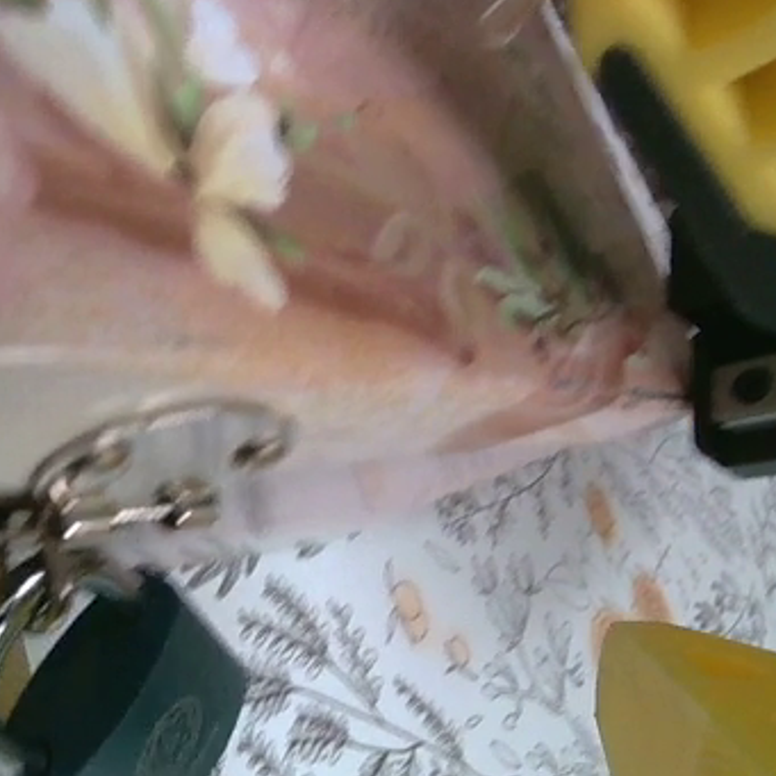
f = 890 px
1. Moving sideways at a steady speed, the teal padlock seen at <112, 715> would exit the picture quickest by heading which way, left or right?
left
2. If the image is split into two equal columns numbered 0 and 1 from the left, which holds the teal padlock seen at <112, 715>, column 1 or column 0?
column 0
